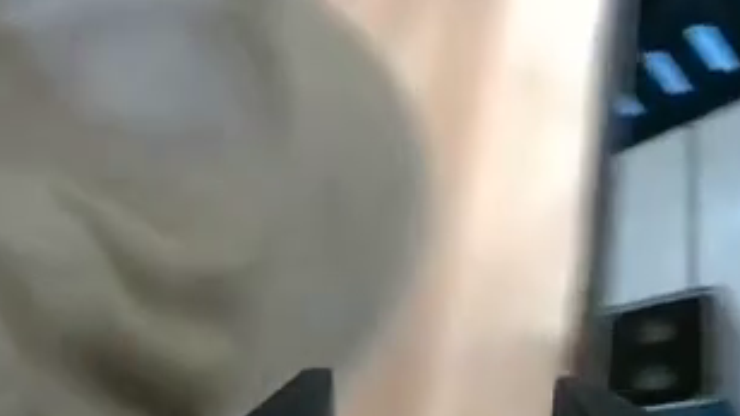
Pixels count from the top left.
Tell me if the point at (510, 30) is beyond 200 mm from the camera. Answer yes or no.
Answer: yes
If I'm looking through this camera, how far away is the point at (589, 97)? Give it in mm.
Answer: 386 mm
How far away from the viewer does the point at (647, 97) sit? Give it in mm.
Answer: 719 mm
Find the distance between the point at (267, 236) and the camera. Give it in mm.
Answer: 205 mm
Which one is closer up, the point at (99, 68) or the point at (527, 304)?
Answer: the point at (99, 68)
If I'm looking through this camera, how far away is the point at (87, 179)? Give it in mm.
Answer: 172 mm
